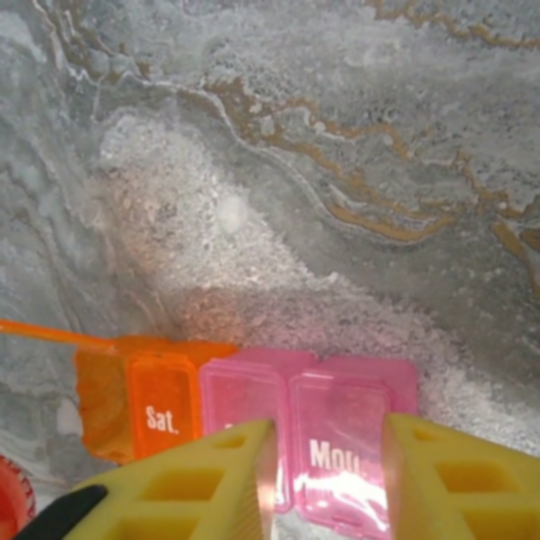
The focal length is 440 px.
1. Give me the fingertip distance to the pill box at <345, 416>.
0.9 cm
